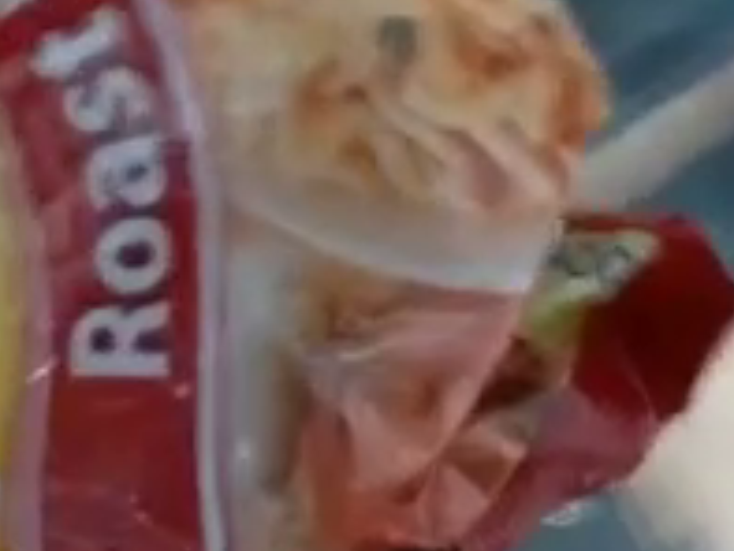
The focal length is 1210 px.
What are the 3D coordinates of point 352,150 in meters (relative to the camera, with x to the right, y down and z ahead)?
(-0.002, -0.009, 0.095)

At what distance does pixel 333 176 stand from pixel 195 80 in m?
0.013

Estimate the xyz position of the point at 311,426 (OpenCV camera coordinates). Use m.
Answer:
(-0.005, 0.012, 0.096)

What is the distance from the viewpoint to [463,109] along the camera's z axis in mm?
98

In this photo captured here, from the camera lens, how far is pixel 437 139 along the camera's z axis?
0.317 feet

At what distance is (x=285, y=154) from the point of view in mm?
94

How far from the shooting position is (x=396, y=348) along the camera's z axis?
0.317 ft

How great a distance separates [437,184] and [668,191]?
158 mm

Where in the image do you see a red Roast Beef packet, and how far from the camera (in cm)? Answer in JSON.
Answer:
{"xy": [117, 273], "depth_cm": 9.4}

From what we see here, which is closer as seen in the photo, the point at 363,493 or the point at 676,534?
the point at 363,493

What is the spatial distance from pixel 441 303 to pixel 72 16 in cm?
3.7

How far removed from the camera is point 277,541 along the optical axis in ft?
0.319

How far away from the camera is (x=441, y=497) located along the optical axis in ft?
0.335

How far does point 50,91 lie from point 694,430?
8.99 inches

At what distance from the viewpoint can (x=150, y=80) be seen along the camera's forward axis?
0.307ft

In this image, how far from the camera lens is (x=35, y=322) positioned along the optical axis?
9.5 centimetres

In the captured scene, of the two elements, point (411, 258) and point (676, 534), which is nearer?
point (411, 258)
